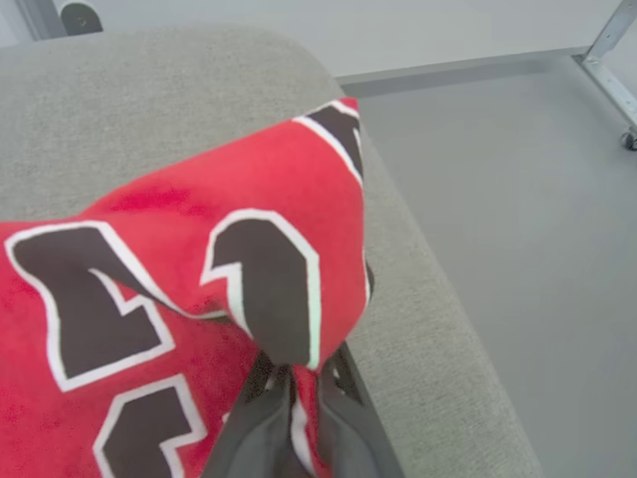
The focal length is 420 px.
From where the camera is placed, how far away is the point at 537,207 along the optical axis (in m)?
0.704

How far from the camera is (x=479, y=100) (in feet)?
2.736

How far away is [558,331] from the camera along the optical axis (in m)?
0.587

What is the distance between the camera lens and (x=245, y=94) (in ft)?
1.018

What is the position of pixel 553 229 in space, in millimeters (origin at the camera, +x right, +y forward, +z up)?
(369, 683, 15)

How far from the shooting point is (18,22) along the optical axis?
45.3cm

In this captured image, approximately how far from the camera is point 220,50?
0.343 meters

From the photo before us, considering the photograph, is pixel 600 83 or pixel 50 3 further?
pixel 600 83

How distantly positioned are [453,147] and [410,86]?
16.3 centimetres

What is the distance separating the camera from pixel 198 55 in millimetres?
335

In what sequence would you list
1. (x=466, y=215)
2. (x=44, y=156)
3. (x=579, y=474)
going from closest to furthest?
(x=44, y=156) < (x=579, y=474) < (x=466, y=215)

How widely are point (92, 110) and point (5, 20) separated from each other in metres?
0.283

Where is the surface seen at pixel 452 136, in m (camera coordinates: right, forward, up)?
(0.236, 0.773, 0.180)

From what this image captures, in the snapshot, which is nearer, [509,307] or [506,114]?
[509,307]

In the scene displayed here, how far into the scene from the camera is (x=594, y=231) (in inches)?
27.04

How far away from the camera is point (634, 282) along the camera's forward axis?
640 millimetres

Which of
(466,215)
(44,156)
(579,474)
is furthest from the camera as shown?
(466,215)

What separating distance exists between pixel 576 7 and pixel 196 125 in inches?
33.83

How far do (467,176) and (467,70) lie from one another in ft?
0.891

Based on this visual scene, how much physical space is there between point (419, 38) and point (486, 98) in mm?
190

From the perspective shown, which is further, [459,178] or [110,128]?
[459,178]

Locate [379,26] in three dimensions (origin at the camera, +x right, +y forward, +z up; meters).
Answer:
(0.096, 0.692, 0.336)

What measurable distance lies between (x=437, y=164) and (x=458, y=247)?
15.8cm
